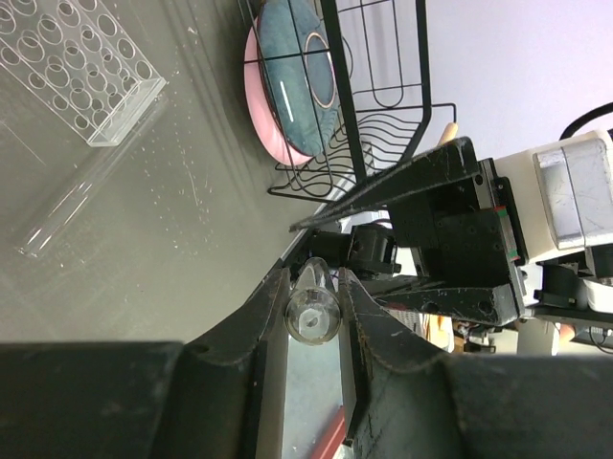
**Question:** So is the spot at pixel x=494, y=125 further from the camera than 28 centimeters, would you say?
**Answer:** yes

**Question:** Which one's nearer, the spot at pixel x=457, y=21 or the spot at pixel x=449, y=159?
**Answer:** the spot at pixel x=449, y=159

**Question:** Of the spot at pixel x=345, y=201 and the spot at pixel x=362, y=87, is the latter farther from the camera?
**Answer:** yes

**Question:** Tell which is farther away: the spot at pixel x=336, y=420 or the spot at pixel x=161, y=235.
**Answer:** the spot at pixel x=336, y=420

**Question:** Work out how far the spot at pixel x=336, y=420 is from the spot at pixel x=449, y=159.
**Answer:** around 75.3 centimeters

